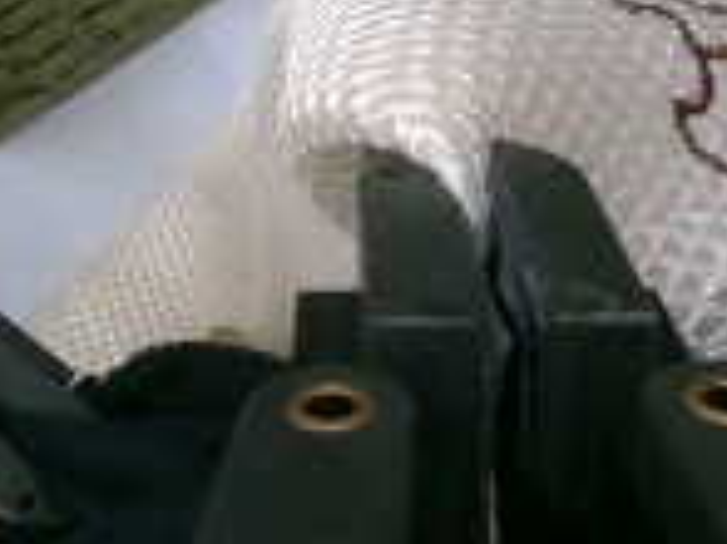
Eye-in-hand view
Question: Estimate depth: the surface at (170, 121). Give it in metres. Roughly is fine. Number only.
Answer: 0.34

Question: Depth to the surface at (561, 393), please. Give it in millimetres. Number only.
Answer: 78

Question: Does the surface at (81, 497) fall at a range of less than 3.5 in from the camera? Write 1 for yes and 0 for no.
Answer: 0

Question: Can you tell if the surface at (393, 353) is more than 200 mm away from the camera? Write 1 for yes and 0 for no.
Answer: 0

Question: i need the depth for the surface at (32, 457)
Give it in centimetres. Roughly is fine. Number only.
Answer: 20

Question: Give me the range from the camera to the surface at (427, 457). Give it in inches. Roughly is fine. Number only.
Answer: 3

